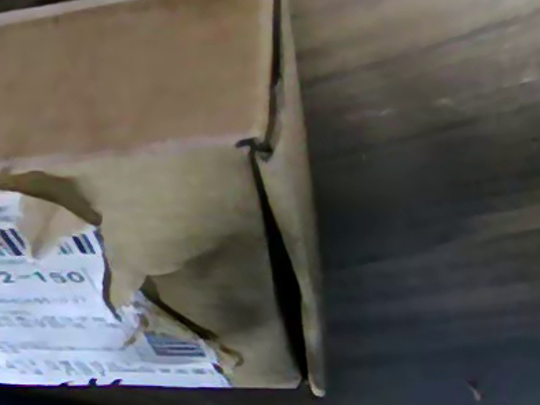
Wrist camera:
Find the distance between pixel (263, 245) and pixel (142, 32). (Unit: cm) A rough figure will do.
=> That's roughly 4 cm.
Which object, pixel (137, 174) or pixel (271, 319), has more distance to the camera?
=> I'd go with pixel (271, 319).
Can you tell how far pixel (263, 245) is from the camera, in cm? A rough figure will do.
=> 11 cm, roughly.
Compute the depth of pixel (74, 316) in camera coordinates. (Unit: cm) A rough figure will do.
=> Close to 14 cm.
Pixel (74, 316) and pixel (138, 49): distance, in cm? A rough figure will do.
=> Roughly 6 cm.
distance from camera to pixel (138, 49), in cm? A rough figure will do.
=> 11 cm, roughly.
